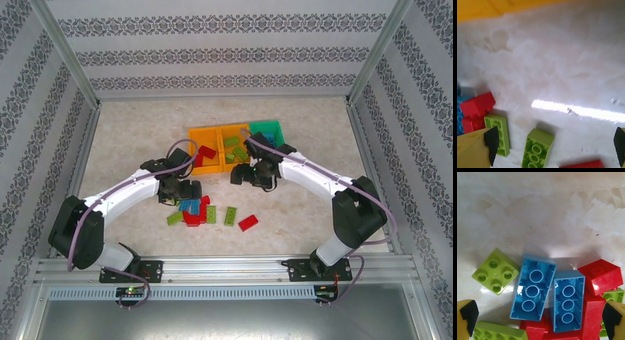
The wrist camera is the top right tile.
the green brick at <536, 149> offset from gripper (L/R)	left: 24 millimeters
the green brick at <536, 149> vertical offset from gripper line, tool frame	down: 92 millimeters
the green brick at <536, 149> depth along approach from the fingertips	64 millimeters
